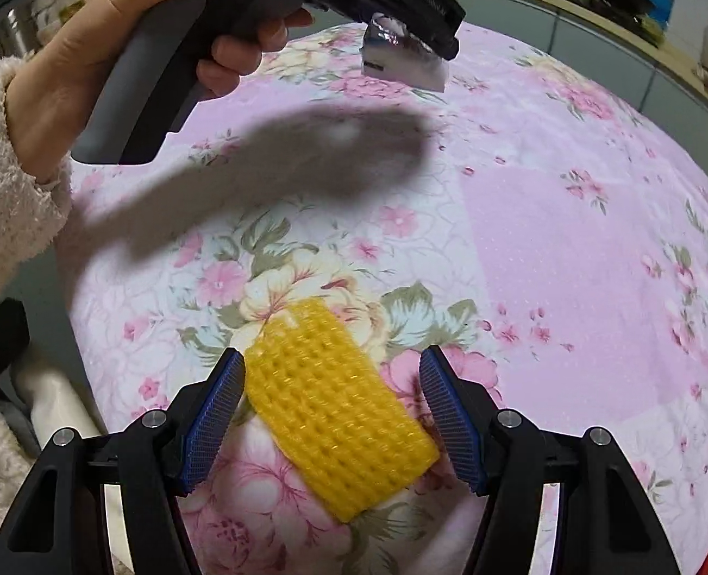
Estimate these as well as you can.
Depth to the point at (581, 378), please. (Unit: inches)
5.4 inches.
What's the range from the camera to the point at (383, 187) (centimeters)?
20.0 centimeters.
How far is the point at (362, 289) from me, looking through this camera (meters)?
0.162 meters.
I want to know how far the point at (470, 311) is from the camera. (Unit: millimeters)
157 millimeters.
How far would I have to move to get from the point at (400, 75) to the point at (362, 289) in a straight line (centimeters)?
13.5 centimeters.
